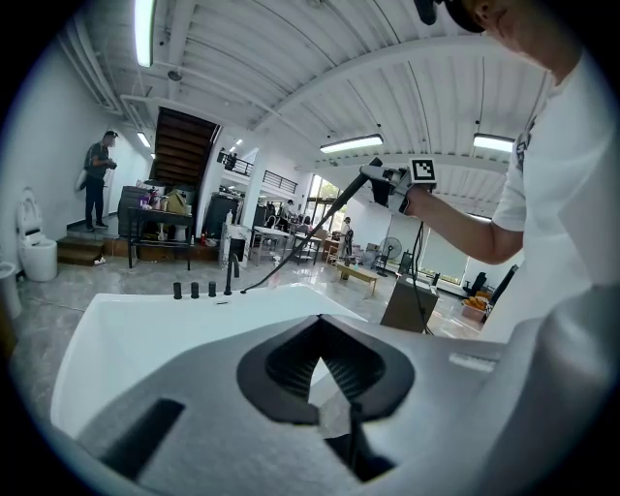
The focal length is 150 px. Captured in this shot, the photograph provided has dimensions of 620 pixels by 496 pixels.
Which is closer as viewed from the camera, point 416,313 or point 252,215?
point 416,313

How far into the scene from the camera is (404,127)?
1632mm

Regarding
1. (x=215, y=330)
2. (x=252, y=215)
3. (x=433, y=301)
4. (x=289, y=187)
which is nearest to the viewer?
(x=215, y=330)

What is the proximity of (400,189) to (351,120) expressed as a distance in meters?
2.478

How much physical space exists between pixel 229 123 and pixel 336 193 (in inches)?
165.04

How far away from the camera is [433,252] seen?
169.85 inches

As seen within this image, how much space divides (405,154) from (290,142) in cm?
250.2

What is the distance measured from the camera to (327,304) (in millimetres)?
1090

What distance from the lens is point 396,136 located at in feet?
6.228

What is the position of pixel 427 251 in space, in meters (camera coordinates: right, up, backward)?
(4.042, -0.198, -4.467)

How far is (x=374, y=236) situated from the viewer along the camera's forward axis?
201.93 inches

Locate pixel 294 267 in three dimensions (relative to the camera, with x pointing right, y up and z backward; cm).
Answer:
(-50.6, -55.7, -365.4)

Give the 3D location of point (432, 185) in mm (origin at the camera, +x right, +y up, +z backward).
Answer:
(295, 151, -292)

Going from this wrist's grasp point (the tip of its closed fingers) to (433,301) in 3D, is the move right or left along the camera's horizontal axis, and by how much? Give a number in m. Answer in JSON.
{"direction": "right", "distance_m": 1.203}

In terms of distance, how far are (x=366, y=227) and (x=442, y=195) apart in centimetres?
273.6

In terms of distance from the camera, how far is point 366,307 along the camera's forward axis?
2.372 m

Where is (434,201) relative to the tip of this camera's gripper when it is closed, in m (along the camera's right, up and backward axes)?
(0.290, 0.165, -0.185)

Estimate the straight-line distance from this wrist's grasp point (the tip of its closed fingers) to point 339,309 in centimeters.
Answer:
103.9

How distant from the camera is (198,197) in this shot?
9.021ft

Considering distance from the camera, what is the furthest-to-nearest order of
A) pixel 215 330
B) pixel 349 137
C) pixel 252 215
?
pixel 252 215
pixel 349 137
pixel 215 330

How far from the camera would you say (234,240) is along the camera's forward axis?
2.431 meters

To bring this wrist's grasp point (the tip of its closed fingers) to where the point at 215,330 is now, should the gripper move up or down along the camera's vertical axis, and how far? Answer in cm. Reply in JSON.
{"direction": "down", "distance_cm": 34.0}

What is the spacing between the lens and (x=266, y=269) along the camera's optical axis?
3.032 meters

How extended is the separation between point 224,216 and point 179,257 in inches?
46.97

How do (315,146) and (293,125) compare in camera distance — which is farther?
(315,146)

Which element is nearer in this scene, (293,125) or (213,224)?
(293,125)

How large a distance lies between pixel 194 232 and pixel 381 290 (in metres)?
4.523
